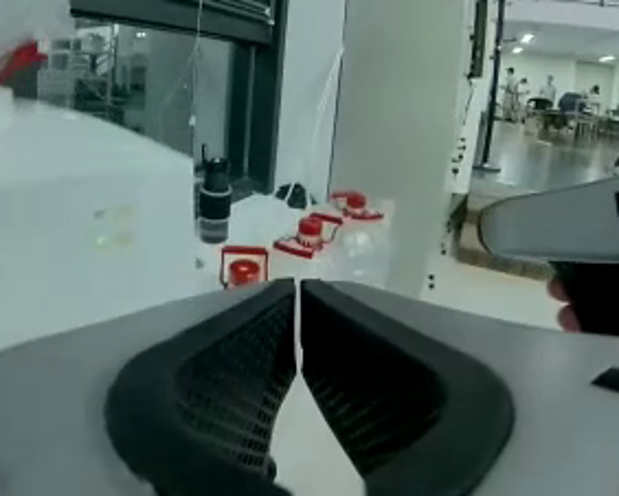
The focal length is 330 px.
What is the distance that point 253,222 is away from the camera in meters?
1.173

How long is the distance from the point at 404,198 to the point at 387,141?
0.207 metres

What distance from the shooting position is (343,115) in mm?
1111

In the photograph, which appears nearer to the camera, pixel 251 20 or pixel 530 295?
pixel 251 20

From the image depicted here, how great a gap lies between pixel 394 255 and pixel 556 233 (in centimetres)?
113.7

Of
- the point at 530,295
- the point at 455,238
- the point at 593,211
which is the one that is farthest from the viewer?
the point at 455,238

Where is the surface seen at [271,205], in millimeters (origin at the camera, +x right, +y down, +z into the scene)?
(-152, -165, 1318)

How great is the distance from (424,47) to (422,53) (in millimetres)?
23

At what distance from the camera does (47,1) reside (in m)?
0.144

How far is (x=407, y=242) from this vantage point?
118.9cm

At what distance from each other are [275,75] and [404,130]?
0.545 metres

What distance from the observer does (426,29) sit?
33.66 inches

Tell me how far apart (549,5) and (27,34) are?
8.699 metres

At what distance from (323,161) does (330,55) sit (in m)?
0.397

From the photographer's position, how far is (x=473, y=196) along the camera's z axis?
2.120 metres

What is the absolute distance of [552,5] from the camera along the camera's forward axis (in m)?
4.934

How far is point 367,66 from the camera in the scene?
996mm

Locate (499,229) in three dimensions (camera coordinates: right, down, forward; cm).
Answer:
(8.1, -0.4, 13.7)

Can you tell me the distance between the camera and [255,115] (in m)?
1.251

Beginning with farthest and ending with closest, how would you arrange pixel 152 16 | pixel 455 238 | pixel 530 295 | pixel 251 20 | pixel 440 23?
pixel 455 238
pixel 530 295
pixel 251 20
pixel 440 23
pixel 152 16

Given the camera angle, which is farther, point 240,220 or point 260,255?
point 240,220

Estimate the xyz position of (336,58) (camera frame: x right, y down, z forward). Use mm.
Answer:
(105, -651, 1018)

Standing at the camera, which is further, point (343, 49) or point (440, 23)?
point (343, 49)
